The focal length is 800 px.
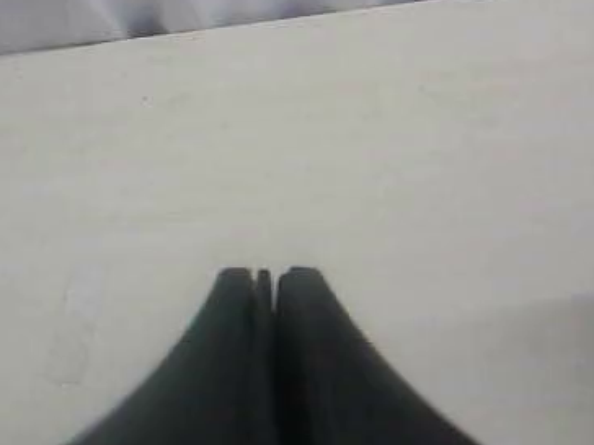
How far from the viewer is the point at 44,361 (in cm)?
37.9

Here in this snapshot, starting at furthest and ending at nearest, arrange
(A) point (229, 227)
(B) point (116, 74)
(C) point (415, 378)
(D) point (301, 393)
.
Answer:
1. (B) point (116, 74)
2. (A) point (229, 227)
3. (C) point (415, 378)
4. (D) point (301, 393)

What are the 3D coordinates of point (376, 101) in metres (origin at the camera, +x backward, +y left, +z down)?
(-0.536, -0.053, -0.081)

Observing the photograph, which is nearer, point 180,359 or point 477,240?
point 180,359

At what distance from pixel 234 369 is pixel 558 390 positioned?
0.283m

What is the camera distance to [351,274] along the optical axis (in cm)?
40.5

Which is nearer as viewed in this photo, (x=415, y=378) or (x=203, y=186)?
(x=415, y=378)

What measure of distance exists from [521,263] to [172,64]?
0.328 m

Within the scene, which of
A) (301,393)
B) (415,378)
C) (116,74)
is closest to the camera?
(301,393)

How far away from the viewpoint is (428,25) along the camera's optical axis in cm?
62.3

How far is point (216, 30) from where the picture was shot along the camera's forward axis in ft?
2.145

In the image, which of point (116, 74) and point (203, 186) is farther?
point (116, 74)

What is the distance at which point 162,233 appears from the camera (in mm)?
445

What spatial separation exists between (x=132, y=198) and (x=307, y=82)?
16.5 cm

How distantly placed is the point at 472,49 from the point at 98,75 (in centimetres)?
28.2

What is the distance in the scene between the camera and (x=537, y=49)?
0.572 m

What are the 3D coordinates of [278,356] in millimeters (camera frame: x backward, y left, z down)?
(-105, 2, 17)

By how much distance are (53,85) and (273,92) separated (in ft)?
0.568

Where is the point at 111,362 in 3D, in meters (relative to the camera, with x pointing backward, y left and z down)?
(-0.374, 0.085, 0.064)

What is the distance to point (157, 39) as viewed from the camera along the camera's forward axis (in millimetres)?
650

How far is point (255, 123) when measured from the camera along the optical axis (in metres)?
0.530

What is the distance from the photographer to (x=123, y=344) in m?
0.382

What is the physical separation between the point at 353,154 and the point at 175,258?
13.1 centimetres
